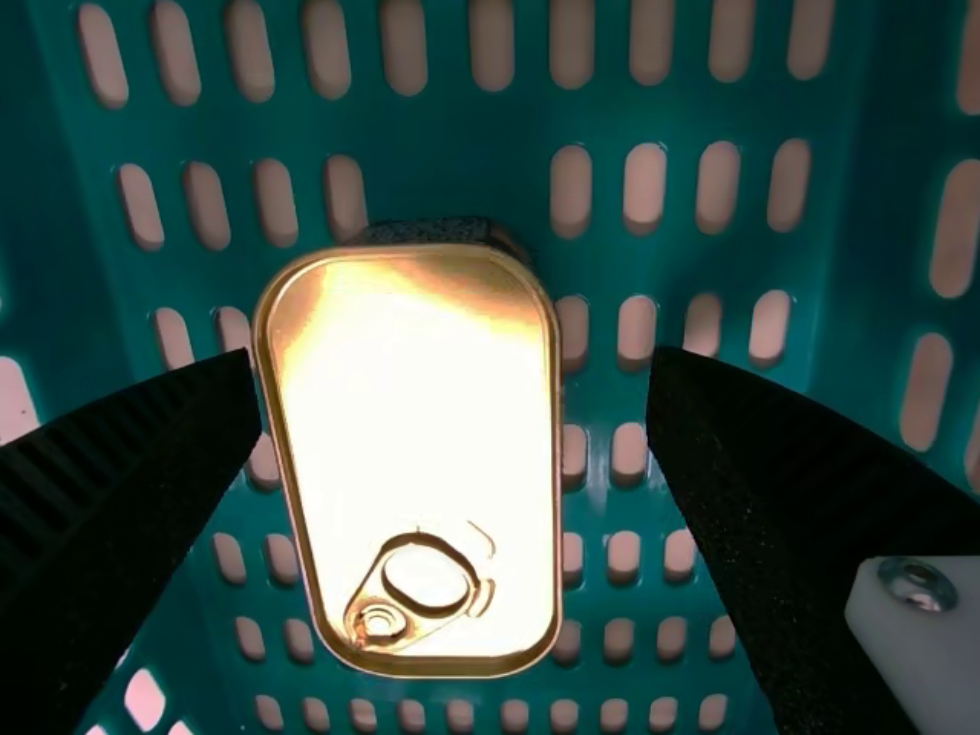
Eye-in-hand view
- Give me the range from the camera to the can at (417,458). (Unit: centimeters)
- Its depth is about 11.8 centimeters.
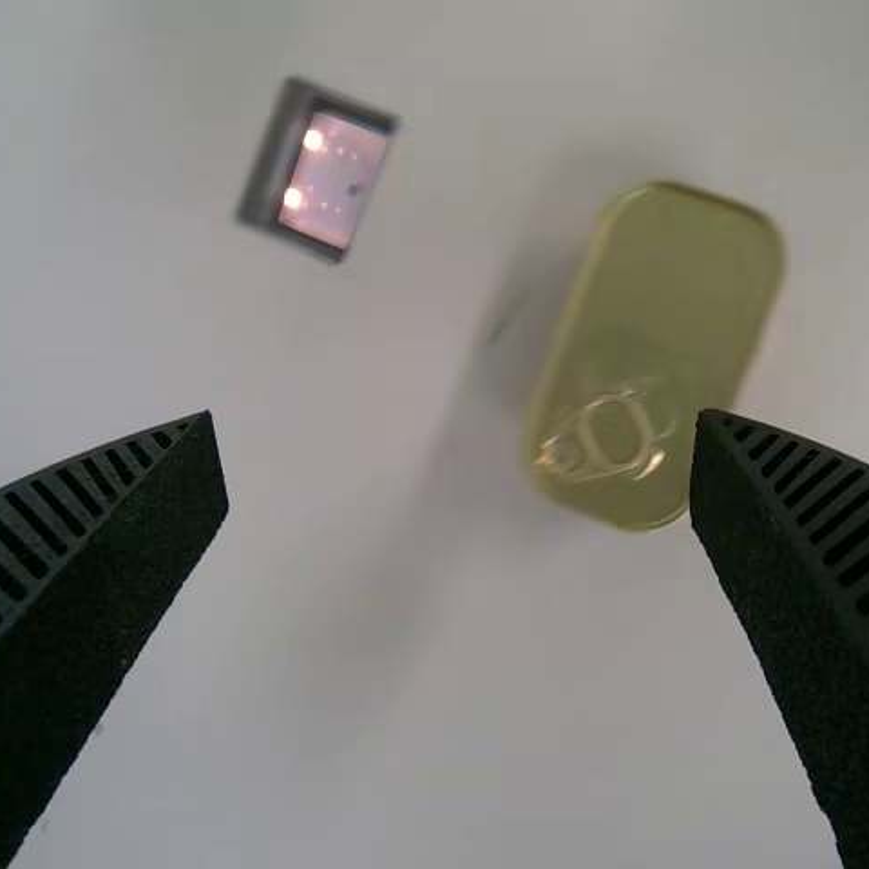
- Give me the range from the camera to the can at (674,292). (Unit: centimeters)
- Its depth is about 20.6 centimeters.
